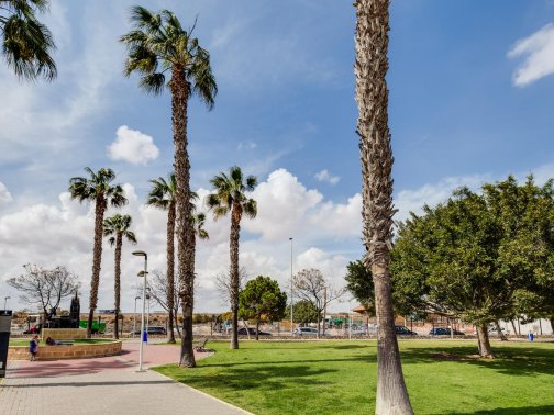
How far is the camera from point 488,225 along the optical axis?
792 inches

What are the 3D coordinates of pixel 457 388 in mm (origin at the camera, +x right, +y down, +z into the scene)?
(5994, 5993, 14214)

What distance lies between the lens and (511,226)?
64.5ft

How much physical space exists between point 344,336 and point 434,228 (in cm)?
3389

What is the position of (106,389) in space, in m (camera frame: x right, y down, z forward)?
(-5.59, 5.95, 14.20)

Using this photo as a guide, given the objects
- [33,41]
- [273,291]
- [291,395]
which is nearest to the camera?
[291,395]

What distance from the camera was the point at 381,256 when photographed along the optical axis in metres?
9.82

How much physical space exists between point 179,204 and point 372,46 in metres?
12.8

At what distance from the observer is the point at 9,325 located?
18.0 metres

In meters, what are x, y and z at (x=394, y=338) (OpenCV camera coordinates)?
(2.61, 2.93, 9.58)

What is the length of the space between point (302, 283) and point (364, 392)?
2068 inches

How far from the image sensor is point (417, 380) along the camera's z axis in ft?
51.7

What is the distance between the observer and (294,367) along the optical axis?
1965cm

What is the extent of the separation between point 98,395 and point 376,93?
1169 centimetres

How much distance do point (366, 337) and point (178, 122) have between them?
4022cm

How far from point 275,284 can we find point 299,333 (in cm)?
1686

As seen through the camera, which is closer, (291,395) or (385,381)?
(385,381)

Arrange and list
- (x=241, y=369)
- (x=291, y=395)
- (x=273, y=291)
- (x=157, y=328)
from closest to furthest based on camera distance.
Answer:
(x=291, y=395)
(x=241, y=369)
(x=273, y=291)
(x=157, y=328)

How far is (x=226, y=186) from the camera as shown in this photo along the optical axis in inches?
1315

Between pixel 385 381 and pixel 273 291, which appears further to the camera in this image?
pixel 273 291

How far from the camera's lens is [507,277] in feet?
65.1

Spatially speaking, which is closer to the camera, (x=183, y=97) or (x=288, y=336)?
(x=183, y=97)

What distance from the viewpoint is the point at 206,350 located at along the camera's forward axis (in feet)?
95.7
